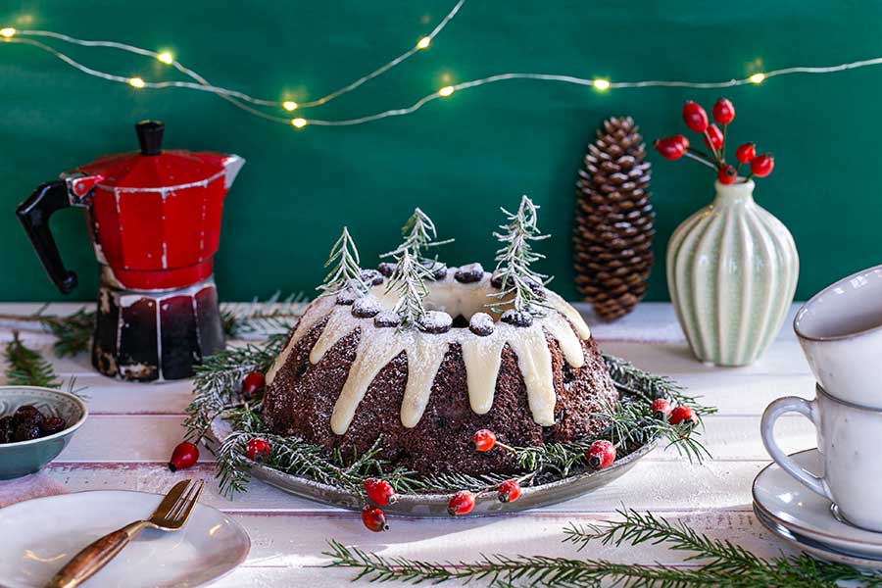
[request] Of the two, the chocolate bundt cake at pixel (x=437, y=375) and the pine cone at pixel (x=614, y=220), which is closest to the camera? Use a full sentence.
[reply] In the comparison between the chocolate bundt cake at pixel (x=437, y=375) and the pine cone at pixel (x=614, y=220), the closer to the camera is the chocolate bundt cake.
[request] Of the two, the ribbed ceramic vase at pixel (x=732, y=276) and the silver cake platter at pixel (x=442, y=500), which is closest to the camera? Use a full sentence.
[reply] In the comparison between the ribbed ceramic vase at pixel (x=732, y=276) and the silver cake platter at pixel (x=442, y=500), the closer to the camera is the silver cake platter.
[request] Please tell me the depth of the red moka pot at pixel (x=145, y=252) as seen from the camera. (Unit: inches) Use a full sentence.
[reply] The distance from the camera to the red moka pot at pixel (x=145, y=252) is 48.8 inches.
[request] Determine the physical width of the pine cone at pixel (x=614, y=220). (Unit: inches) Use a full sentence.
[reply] A grasp on the pine cone at pixel (x=614, y=220) requires a jaw opening of about 2.4 inches.
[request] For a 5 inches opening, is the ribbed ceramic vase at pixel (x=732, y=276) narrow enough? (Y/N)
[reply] Y.
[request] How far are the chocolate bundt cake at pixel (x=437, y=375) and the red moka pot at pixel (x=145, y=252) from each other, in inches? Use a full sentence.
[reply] Between the chocolate bundt cake at pixel (x=437, y=375) and the red moka pot at pixel (x=145, y=252), the distance is 11.6 inches.
